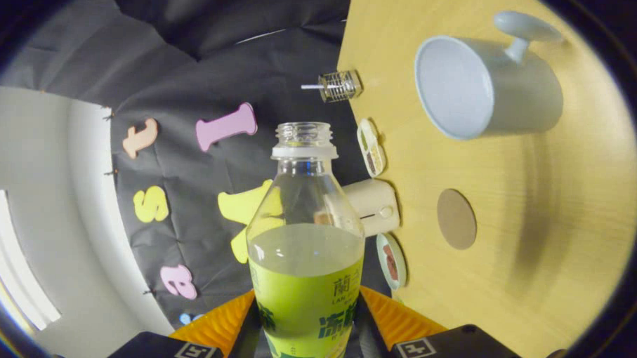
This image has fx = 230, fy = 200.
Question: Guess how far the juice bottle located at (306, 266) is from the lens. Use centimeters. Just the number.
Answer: 8.8

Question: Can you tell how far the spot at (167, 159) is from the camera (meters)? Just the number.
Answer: 0.847

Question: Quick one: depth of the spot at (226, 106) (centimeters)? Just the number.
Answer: 83.9

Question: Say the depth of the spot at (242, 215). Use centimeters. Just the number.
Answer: 84.6

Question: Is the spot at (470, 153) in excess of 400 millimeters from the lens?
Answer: no

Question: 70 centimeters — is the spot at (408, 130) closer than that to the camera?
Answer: yes

